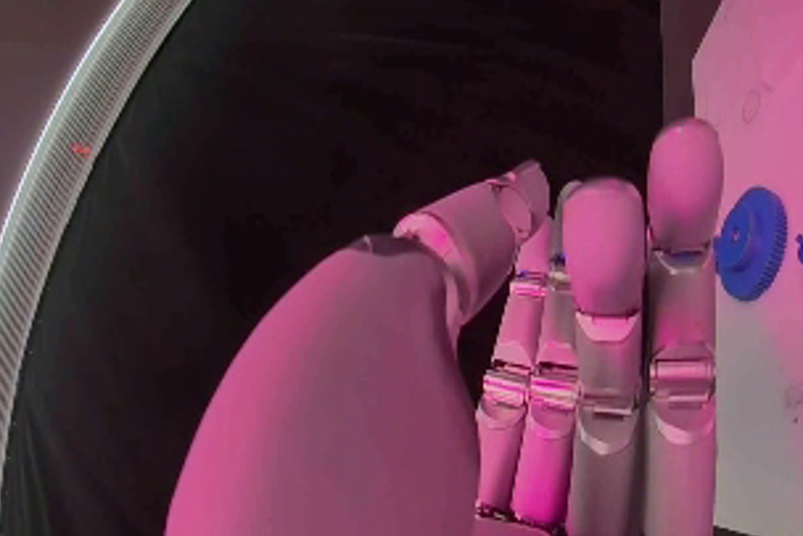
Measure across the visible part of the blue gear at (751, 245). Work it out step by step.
Actual span ≈ 5.3 cm
Edges: (751, 188), (751, 299)
Span in pixels = 299 − 188 = 111 px
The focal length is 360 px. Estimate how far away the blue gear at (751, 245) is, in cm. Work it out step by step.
Depth = focal length × actual span ÷ span in pixels = 360 × 5.3 ÷ 111 = 17.2 cm
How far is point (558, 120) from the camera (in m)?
0.697
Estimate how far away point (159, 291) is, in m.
0.720
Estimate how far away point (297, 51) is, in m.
0.832
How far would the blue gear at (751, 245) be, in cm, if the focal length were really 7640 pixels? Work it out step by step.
Depth = focal length × actual span ÷ span in pixels = 7640 × 5.3 ÷ 111 = 364.8 cm
